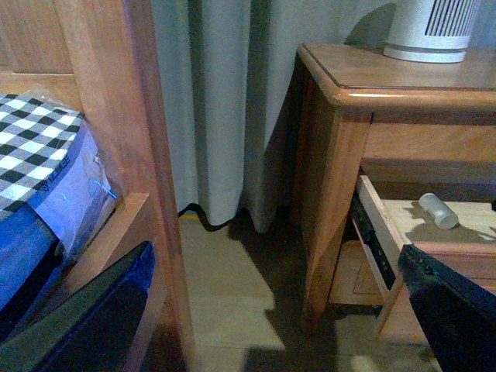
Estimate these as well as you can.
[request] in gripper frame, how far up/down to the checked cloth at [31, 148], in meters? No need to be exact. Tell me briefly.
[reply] It's 0.02 meters down.
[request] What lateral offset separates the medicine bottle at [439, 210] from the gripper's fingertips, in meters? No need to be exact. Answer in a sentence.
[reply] The lateral move that lines the hand up with the medicine bottle at [439, 210] is 0.24 meters to the right.
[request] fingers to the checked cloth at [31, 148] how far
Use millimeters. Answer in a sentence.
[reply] The separation between the fingertips and the checked cloth at [31, 148] measures 230 millimeters.
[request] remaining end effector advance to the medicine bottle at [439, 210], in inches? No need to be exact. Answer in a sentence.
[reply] In the pointing direction, the distance still to close between the jaws and the medicine bottle at [439, 210] is 10 inches.
